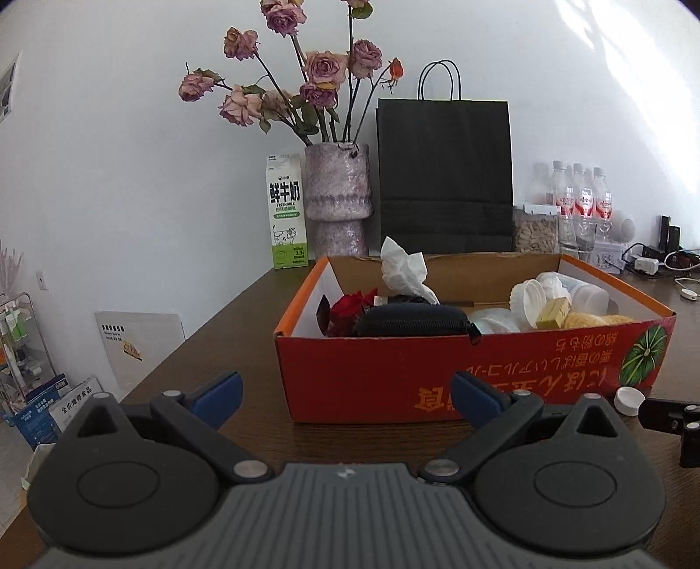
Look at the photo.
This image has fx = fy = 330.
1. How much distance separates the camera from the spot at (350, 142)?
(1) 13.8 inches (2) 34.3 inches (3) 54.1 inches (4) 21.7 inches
(4) 21.7 inches
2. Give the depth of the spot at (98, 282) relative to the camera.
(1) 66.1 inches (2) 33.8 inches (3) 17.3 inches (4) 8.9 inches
(2) 33.8 inches
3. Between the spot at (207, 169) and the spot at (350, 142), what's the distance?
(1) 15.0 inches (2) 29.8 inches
(1) 15.0 inches
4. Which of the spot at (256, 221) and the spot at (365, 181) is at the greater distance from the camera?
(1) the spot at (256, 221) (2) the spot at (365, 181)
(1) the spot at (256, 221)
